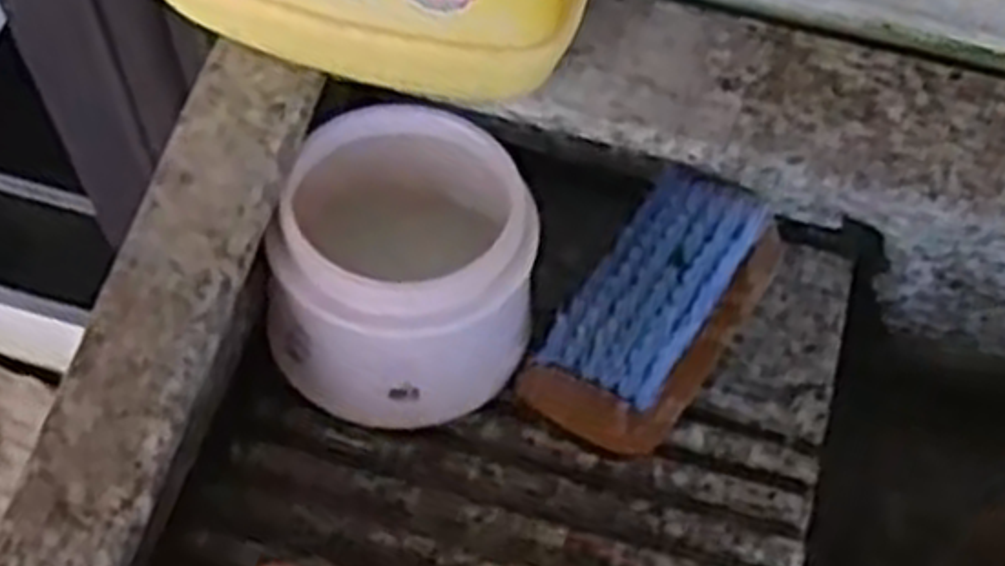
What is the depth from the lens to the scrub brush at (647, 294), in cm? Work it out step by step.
Opposite edges: (739, 188), (573, 434)
Physical size across the view ≈ 11.3 cm
Apparent size = √((739 - 573)² + (434 - 188)²) = 297 px
Focal length ≈ 1430 px
Depth = focal length × physical size / apparent size = 1430 × 11.3 / 297 = 54.4 cm
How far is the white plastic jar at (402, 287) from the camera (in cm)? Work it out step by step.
Opposite edges: (402, 104), (402, 430)
Physical size across the view ≈ 11.8 cm
Apparent size = 430 - 104 = 326 px
Depth = focal length × physical size / apparent size = 1430 × 11.8 / 326 = 51.8 cm
